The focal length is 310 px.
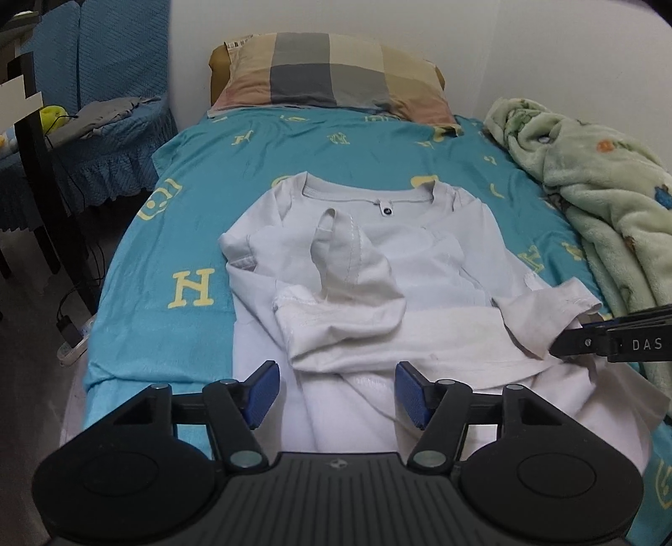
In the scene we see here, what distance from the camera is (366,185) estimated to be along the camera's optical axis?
42.9 centimetres

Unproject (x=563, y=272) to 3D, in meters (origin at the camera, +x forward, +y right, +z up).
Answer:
(0.386, 0.339, 0.032)

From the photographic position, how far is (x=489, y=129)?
75.6 cm

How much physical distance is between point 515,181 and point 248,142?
565 millimetres

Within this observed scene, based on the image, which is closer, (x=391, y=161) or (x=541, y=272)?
(x=541, y=272)

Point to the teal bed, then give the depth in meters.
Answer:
[125,269], 0.291 meters

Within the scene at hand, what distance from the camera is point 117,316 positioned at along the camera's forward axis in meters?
0.24

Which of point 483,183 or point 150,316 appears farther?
point 483,183

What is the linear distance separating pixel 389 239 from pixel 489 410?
0.673ft

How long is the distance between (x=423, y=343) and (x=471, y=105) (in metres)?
1.43

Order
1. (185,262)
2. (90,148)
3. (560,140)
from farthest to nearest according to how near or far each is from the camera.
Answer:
(90,148), (560,140), (185,262)

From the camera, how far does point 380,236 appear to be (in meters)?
0.28

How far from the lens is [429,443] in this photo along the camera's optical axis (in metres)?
0.07

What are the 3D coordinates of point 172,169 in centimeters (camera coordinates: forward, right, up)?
(42.4, -26.6, 20.0)

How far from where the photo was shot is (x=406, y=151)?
0.56m

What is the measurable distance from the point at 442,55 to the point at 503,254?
1.18 metres

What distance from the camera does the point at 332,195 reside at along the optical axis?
379 millimetres

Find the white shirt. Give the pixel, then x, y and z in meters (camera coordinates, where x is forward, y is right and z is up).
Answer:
[420, 269], at (0.248, 0.066, 0.020)

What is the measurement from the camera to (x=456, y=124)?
81.2 centimetres
